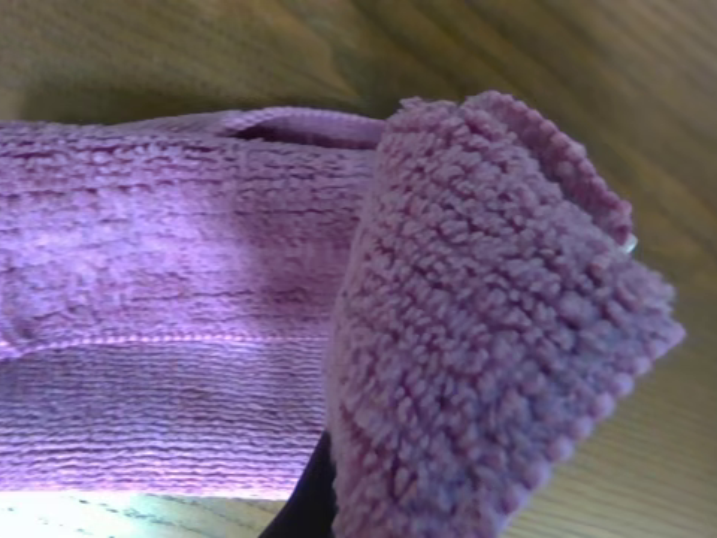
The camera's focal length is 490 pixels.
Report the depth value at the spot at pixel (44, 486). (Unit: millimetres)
104mm

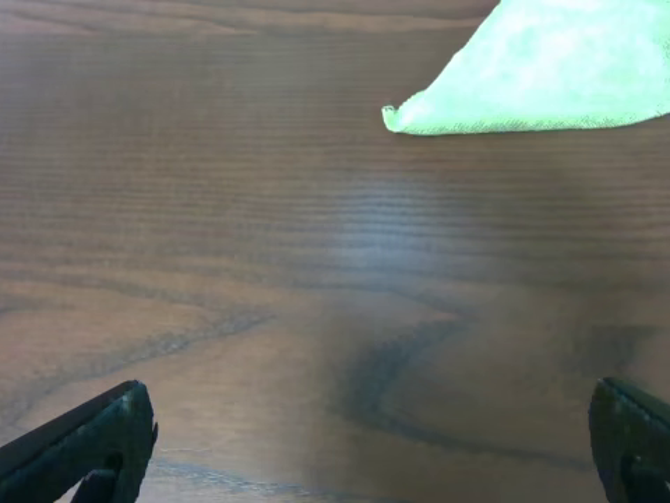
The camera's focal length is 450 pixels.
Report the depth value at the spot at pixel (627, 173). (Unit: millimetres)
211mm

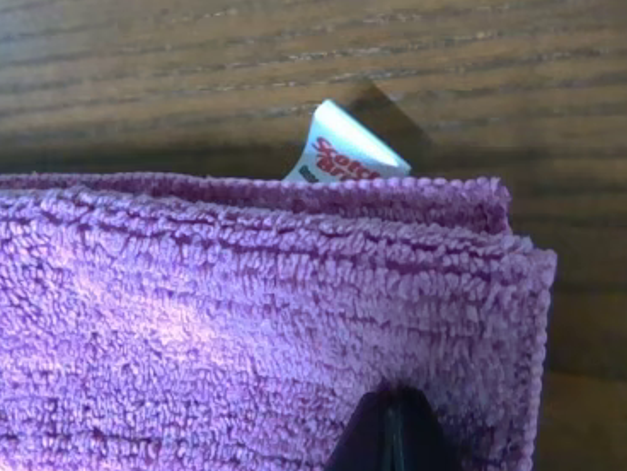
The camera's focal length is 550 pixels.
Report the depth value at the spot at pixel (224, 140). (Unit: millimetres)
125mm

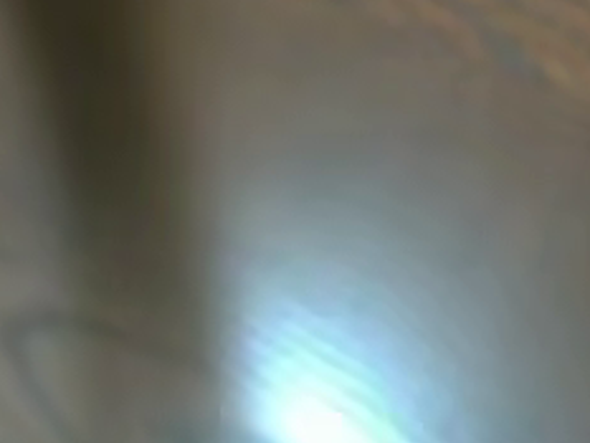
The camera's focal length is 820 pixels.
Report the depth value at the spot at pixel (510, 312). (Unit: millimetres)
333mm

